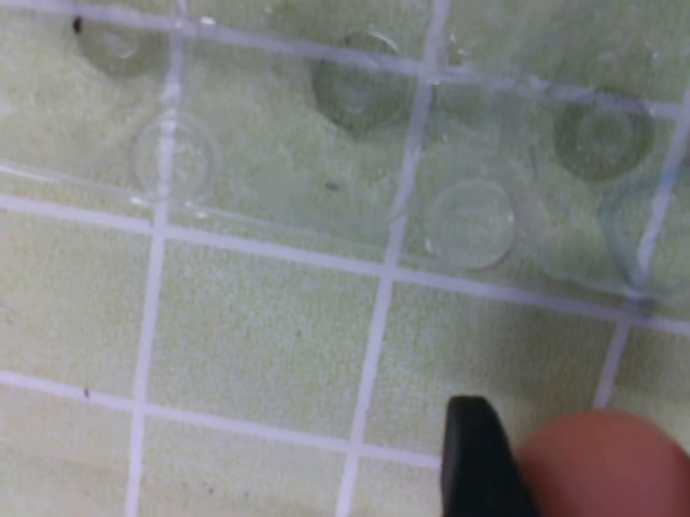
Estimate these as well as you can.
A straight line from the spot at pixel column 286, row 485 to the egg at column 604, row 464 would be 7.0 centimetres long.
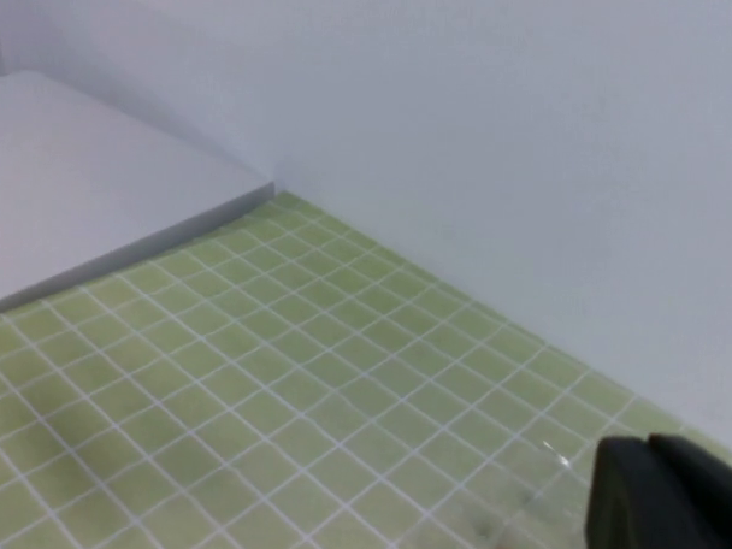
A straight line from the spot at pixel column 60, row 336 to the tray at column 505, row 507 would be 41.3 centimetres long.
